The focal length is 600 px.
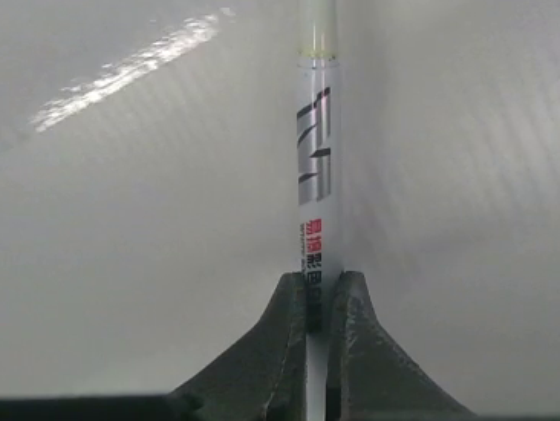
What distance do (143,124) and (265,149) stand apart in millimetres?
32

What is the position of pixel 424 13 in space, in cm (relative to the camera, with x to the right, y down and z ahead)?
(3.5, -4.8, 13.8)

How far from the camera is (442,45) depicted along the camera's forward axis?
14.0 cm

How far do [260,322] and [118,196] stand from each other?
7.1 cm

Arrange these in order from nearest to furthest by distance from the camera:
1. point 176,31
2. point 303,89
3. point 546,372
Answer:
1. point 303,89
2. point 176,31
3. point 546,372

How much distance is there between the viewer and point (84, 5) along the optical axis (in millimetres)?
147

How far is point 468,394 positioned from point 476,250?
1.88 inches

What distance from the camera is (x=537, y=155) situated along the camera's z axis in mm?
147

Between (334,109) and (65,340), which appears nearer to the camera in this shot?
(334,109)

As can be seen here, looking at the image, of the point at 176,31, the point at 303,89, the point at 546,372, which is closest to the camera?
the point at 303,89

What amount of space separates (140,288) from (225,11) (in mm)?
80

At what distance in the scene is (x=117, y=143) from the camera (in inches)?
6.26

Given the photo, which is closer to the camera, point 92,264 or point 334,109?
point 334,109

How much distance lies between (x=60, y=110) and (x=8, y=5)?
0.089 ft

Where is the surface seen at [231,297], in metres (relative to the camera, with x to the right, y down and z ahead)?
(-0.013, 0.024, 0.172)

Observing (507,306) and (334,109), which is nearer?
(334,109)

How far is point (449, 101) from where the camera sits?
0.145 m

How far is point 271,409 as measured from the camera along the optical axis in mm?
71

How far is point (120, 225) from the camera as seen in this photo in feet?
0.549

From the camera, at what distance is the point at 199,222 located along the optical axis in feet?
0.540

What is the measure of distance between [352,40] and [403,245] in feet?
0.185

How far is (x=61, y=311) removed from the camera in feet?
0.588

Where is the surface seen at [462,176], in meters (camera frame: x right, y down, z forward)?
(0.048, -0.009, 0.152)
